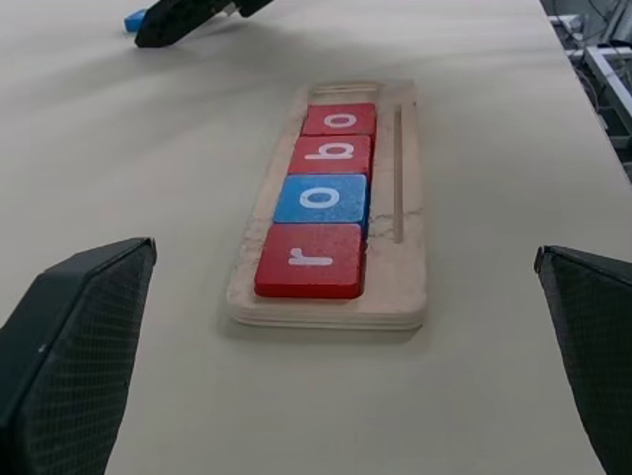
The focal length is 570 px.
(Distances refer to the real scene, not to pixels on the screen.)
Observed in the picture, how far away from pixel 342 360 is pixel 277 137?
145mm

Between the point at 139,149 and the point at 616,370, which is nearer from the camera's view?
the point at 616,370

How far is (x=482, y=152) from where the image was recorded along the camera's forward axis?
0.247 metres

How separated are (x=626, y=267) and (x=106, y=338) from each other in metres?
0.074

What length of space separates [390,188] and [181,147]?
4.52 inches

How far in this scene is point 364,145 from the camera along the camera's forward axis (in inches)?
9.41

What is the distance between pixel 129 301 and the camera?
0.087m

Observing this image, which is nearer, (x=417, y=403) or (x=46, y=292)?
(x=46, y=292)

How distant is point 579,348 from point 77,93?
13.40 inches

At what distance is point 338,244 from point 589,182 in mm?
109

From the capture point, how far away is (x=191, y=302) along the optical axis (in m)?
0.194

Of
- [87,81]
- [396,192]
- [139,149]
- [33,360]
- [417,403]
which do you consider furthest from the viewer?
[87,81]

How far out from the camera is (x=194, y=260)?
211mm

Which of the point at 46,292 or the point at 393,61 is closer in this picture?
the point at 46,292

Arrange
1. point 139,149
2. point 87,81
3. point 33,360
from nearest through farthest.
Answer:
1. point 33,360
2. point 139,149
3. point 87,81

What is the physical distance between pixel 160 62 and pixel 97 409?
340 millimetres

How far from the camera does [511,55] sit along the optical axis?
32.9 centimetres

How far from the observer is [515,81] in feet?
0.985

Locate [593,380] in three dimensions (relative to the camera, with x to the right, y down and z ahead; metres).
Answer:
(0.041, 0.021, 0.084)

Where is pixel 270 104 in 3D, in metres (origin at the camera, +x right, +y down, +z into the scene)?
(-0.025, -0.072, 0.306)

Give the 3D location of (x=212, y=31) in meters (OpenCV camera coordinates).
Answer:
(-0.077, -0.153, 0.415)

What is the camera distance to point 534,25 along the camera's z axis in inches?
14.44

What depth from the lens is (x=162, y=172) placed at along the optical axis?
26.0 cm
